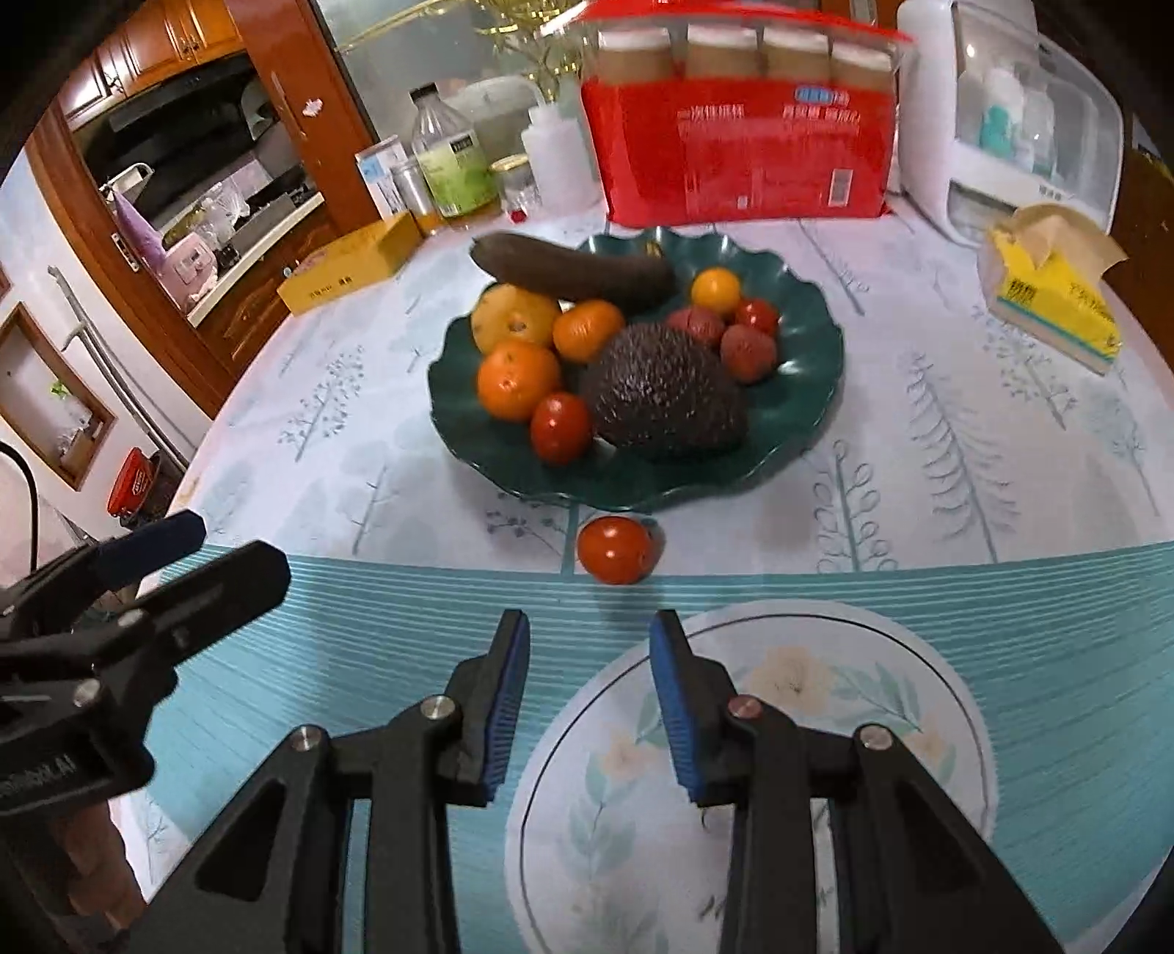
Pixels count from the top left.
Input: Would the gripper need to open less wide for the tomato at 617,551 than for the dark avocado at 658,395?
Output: yes
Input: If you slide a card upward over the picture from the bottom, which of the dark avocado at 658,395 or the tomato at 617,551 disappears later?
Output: the dark avocado
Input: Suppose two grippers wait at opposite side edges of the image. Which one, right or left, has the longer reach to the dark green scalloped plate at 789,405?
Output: left
